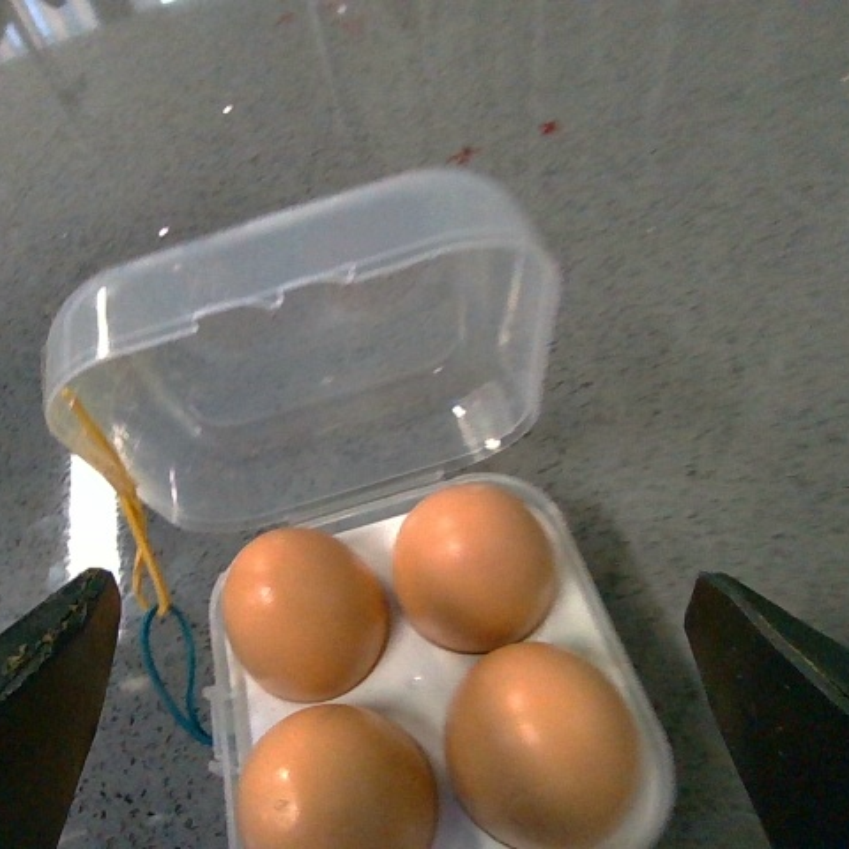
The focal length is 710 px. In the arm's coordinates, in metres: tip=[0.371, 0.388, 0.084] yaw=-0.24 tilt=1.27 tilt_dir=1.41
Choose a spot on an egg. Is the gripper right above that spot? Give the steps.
Egg: at (335, 777)
Where the gripper would land: (443, 749)
Gap right in the picture ~ -0.021 m
Gap up in the picture ~ -0.008 m
Picture right, in the arm's axes = (cos(yaw), sin(yaw)) = (cos(-0.24), sin(-0.24)) = (0.971, -0.238)
Picture up, in the arm's axes = (-sin(yaw), cos(yaw)) = (0.238, 0.971)
Move = gap right * picture right + gap up * picture up = -0.021 * (0.971, -0.238) + (-0.008) * (0.238, 0.971) = (-0.022, -0.003) m
Target = tip + move = (0.371, 0.388) + (-0.022, -0.003) = (0.349, 0.385) m
Distance to move = sqrt((-0.022)**2 + (-0.003)**2) = 0.022 m
Lined up (within 0.02 m)? 0.022 >= 0.02, so no
